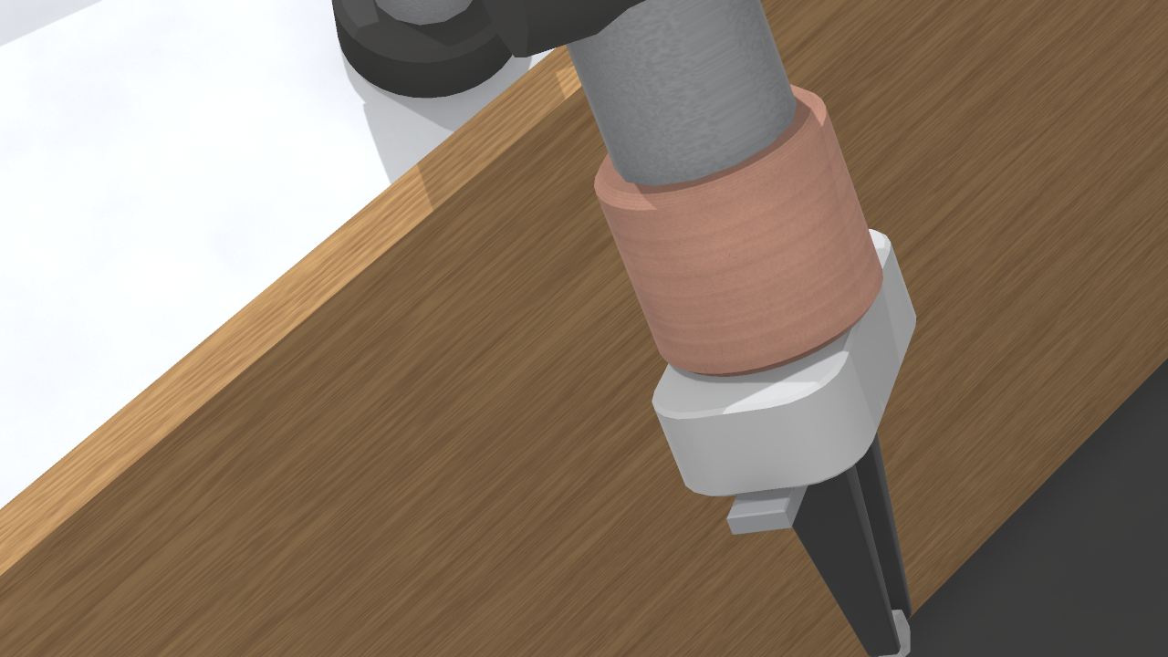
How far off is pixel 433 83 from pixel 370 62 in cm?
2.9

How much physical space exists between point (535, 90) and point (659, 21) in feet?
1.201

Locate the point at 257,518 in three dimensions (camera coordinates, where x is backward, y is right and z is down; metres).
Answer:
(-1.016, -0.129, 0.076)

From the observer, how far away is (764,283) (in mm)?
648

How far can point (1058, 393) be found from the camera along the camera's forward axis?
1939 mm

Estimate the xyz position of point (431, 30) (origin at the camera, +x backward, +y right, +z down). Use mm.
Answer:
(-1129, -67, -131)

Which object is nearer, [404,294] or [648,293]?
[648,293]

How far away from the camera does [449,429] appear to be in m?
1.104

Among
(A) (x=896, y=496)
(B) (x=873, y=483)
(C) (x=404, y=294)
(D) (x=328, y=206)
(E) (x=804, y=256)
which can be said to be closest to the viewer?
(E) (x=804, y=256)

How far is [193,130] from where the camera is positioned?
1.147m

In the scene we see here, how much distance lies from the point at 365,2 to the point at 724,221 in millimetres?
528

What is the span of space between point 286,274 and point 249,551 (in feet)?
0.457

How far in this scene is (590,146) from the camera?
3.376 feet

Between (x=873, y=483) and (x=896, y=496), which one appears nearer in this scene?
(x=873, y=483)

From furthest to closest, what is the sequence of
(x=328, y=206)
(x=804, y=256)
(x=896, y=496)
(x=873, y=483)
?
(x=896, y=496) > (x=328, y=206) > (x=873, y=483) > (x=804, y=256)

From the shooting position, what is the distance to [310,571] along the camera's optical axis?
1.089 m

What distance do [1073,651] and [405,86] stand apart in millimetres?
1067

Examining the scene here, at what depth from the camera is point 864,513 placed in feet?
2.301

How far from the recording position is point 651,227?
2.124ft

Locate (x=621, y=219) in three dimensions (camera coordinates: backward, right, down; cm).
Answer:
(-65.4, 1.0, -2.8)

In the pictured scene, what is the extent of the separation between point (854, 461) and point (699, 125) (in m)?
0.097

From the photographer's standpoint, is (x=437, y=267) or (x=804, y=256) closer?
(x=804, y=256)

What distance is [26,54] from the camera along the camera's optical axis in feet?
3.837
